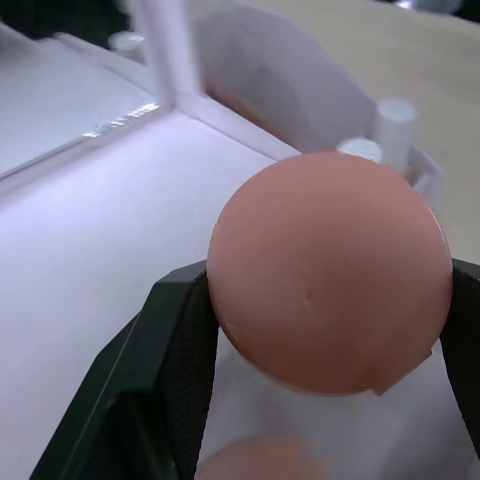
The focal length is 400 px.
how wide would u say the pink makeup sponge at x=331, y=270 is
A. 106 millimetres B. 54 millimetres
B. 54 millimetres
